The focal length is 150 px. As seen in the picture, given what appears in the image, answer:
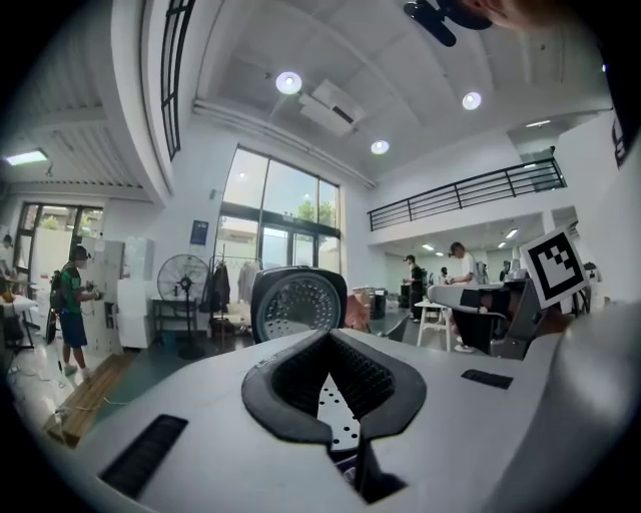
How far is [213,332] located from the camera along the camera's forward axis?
2.156 meters

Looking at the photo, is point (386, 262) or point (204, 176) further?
point (386, 262)

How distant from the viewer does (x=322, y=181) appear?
4.795 metres

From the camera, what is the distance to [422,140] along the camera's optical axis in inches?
145.53

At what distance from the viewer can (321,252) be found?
14.558ft

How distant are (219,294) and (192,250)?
0.967 metres

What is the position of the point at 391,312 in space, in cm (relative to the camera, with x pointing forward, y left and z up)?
(467.7, -215.1, -187.6)

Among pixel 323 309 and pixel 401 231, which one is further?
pixel 401 231

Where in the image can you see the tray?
[336,411]

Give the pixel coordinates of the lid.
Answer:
(297, 307)

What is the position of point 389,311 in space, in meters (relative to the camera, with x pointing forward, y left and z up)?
(4.642, -2.061, -1.821)

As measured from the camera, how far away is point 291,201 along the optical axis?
13.103 feet

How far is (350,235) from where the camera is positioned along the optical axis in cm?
489.6

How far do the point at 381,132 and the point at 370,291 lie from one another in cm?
488.0

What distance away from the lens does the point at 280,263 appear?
363.5 cm

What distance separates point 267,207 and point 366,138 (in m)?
3.871

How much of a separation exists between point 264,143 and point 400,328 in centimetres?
472.8

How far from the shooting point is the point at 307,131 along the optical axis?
3.928 metres

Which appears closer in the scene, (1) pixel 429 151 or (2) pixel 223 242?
(2) pixel 223 242
